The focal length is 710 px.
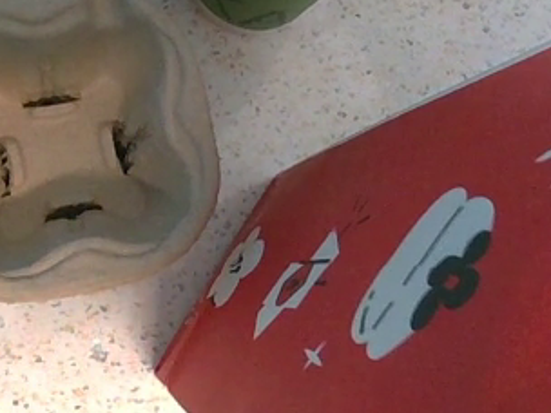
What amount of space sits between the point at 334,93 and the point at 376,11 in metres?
0.05

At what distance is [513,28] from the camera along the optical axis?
0.40 meters

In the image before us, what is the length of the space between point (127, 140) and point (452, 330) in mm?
197

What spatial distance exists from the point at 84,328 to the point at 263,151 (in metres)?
0.12

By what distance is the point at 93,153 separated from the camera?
27.8cm

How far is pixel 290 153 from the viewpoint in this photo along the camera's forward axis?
1.154 ft

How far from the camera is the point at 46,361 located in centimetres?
30.6

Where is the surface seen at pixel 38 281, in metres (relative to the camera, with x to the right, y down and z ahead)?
(-0.077, 0.025, 0.228)

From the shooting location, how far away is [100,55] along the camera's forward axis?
0.26 meters

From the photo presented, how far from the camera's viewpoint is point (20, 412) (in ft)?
0.99

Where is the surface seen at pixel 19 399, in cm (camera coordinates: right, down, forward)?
(-11.1, 8.3, 30.1)

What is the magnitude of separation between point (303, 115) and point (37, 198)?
0.14 m

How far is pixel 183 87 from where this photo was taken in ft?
0.82

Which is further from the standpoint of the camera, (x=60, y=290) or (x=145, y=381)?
(x=145, y=381)

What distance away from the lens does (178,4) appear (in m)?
0.34

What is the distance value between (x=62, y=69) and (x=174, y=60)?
45mm

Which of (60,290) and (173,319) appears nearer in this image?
(60,290)

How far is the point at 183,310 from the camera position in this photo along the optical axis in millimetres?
326

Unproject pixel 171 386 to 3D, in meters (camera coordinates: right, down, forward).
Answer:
(-0.041, 0.071, 0.278)

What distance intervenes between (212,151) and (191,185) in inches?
0.57

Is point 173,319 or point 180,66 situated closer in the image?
point 180,66
